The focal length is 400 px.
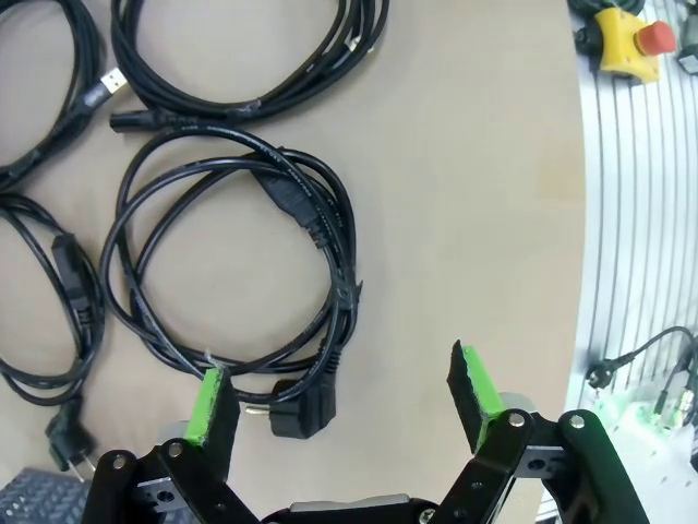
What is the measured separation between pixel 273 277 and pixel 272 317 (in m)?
0.03

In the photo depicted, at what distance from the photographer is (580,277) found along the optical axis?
256 mm

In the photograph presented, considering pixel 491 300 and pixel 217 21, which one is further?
pixel 491 300

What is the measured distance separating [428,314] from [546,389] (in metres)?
0.12

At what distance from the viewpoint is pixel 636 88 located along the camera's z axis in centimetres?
37.3

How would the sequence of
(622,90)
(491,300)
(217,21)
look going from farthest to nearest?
1. (622,90)
2. (491,300)
3. (217,21)

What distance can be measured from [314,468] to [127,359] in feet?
0.51

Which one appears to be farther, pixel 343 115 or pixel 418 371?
pixel 418 371

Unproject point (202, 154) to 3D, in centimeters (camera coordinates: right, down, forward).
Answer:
(-8.8, -6.8, 21.8)

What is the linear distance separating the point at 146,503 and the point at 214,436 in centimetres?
3.0

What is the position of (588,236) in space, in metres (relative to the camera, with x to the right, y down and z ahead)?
(0.279, -0.037, 0.406)

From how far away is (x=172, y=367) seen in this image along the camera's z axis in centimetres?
23.5

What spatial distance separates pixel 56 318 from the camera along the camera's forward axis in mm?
229

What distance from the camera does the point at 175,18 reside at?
0.649ft

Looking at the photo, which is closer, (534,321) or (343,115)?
(343,115)

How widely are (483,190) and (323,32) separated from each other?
0.457ft

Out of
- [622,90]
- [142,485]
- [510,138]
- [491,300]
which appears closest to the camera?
[142,485]

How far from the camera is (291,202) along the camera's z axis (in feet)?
0.70

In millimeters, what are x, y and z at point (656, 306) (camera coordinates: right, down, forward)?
(426, 53, 434)

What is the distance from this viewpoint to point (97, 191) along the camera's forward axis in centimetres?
21.5

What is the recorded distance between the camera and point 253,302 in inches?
9.40

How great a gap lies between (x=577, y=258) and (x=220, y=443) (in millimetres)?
255

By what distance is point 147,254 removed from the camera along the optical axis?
0.735ft
